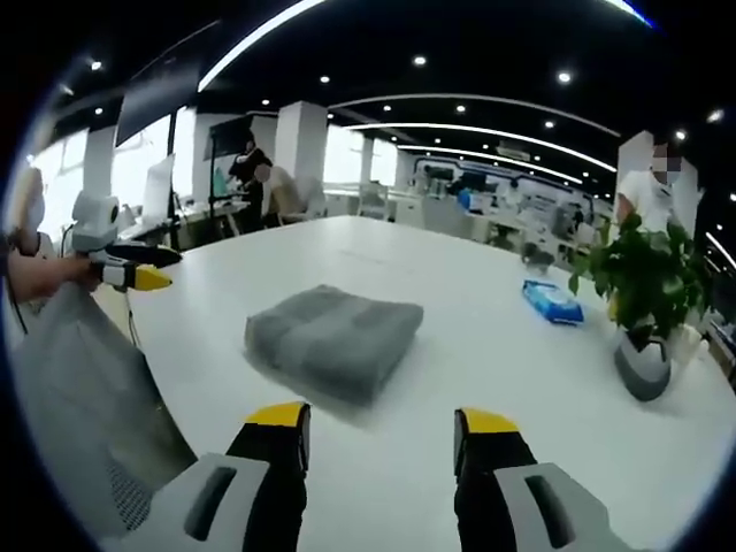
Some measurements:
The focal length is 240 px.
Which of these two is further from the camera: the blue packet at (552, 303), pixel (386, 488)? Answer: blue packet at (552, 303)
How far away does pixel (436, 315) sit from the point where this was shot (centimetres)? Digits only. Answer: 41.6
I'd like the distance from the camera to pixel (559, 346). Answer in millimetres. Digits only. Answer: 343
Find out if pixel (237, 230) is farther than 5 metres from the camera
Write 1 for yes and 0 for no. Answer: 0
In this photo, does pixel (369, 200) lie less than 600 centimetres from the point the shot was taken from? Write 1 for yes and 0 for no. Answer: 1
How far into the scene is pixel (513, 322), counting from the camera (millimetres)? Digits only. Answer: 414
